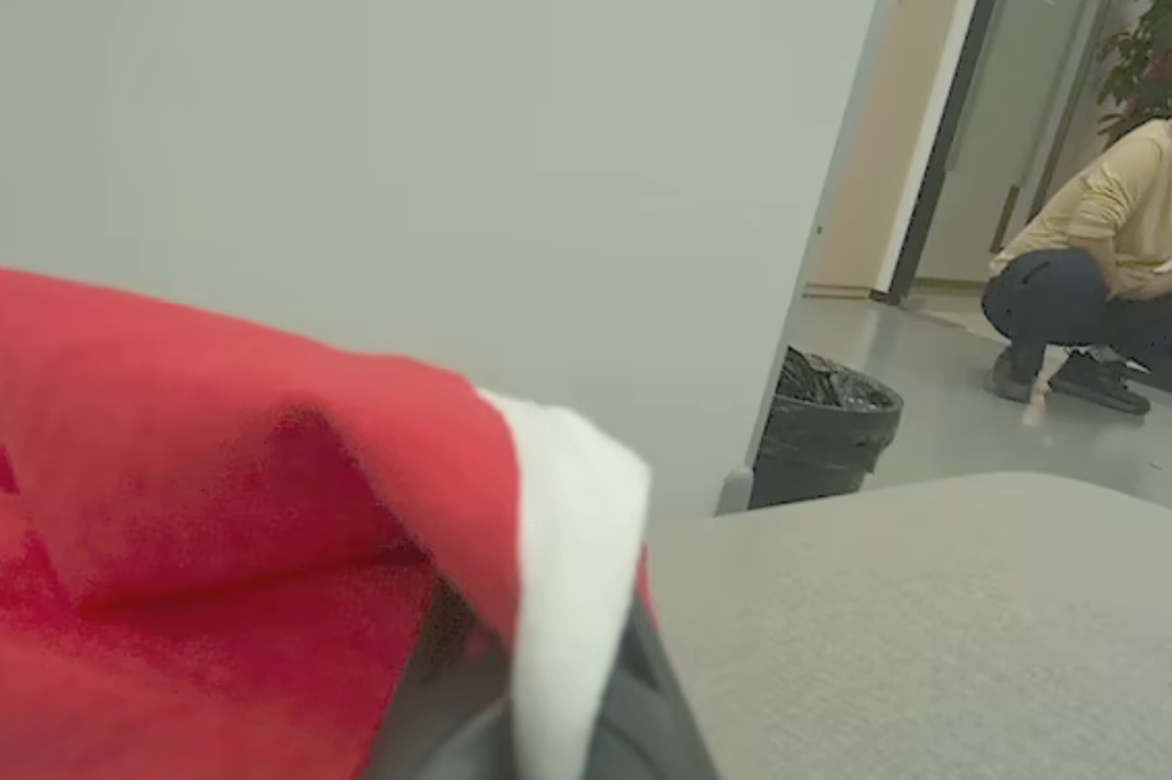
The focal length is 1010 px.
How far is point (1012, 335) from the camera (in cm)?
293.0
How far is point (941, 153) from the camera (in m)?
3.68
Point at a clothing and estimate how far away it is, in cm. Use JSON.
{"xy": [1129, 201], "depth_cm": 261.5}
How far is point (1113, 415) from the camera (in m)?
3.03
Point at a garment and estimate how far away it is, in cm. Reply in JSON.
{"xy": [1047, 304], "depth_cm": 282.8}
